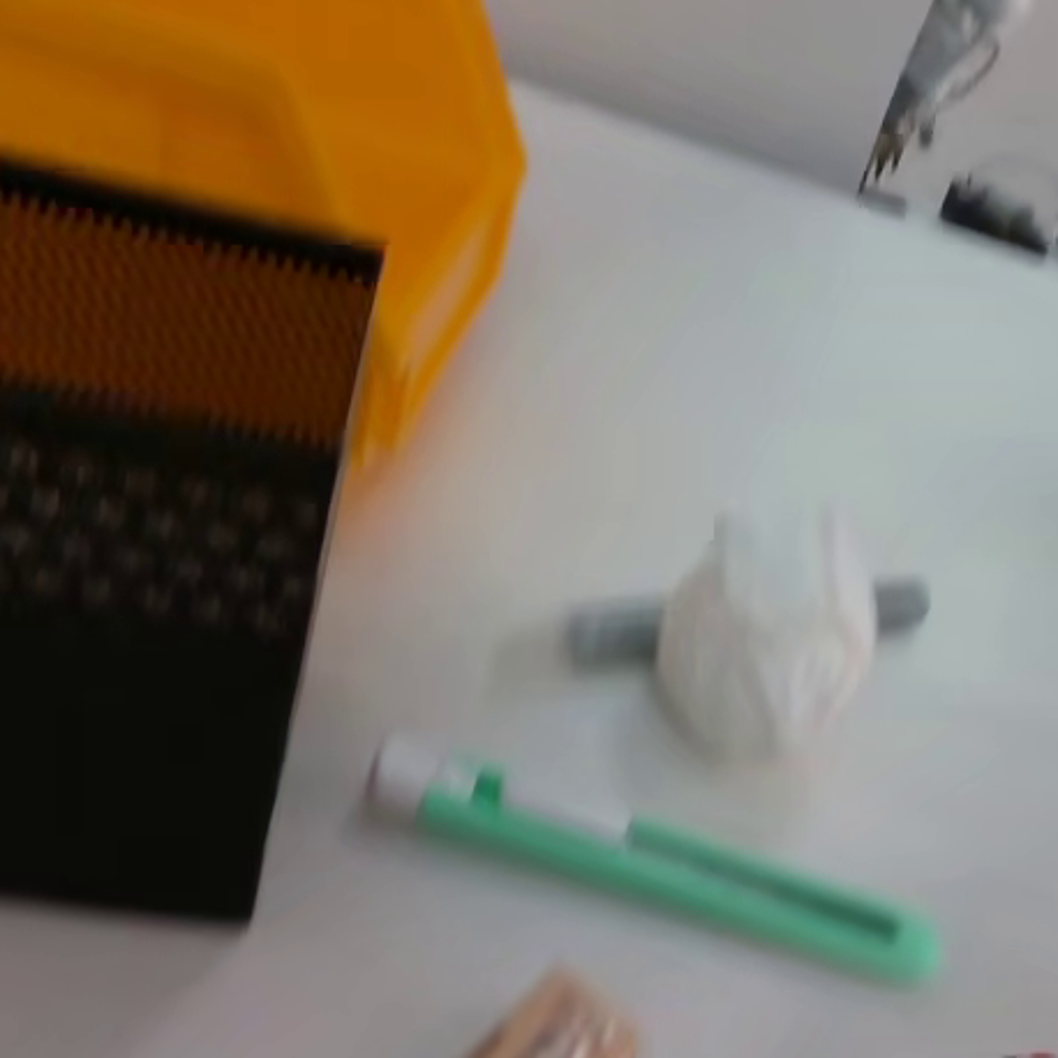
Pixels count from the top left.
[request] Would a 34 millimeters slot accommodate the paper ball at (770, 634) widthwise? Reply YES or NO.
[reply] NO
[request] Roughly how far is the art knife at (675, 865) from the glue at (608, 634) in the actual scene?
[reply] 71 millimeters
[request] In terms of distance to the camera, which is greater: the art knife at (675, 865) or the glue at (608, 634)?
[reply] The glue
